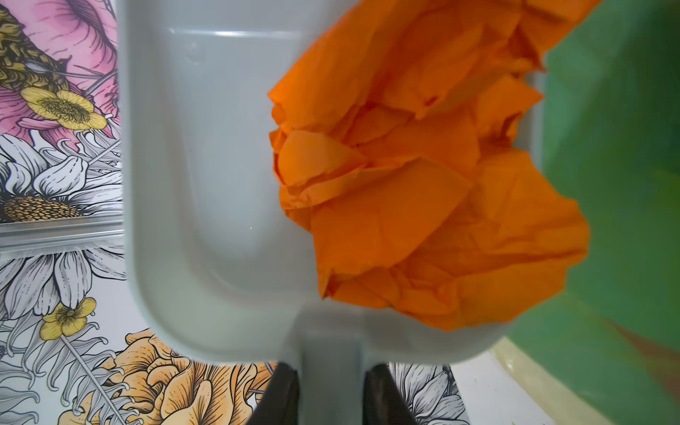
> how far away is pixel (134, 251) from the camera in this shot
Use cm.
about 7.6 cm
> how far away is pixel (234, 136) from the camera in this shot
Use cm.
about 8.5 cm
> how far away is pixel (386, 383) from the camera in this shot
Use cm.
about 7.1 cm
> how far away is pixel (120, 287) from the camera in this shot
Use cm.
about 43.7 cm
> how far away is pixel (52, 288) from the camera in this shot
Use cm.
about 41.0 cm
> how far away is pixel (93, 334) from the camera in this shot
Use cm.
about 40.0 cm
